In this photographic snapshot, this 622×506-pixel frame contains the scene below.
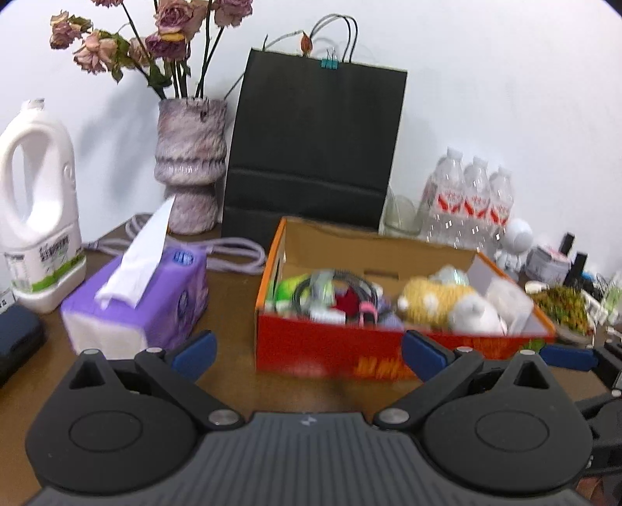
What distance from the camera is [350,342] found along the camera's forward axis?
0.225 metres

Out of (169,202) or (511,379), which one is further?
(169,202)

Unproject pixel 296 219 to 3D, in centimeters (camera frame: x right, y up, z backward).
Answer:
(-2.2, 6.7, -46.1)

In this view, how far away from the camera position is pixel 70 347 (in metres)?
0.210

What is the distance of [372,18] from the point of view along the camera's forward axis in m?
0.403

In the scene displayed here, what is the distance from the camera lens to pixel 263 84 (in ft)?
1.251

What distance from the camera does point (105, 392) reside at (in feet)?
0.188

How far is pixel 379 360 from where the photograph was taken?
236 mm

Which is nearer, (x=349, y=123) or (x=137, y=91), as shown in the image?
(x=349, y=123)

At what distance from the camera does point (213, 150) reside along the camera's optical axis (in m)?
0.443

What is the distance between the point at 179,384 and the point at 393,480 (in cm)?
6.1

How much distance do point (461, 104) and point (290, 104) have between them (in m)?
0.347

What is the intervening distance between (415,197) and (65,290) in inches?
24.30

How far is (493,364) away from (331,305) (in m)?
0.230

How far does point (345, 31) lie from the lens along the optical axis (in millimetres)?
420

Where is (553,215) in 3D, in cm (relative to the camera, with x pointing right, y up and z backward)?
(61.8, 11.6, -54.0)

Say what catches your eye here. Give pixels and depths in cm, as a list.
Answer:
- tissue pack (148,308): 19.2 cm

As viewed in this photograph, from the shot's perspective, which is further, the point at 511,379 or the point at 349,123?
the point at 349,123
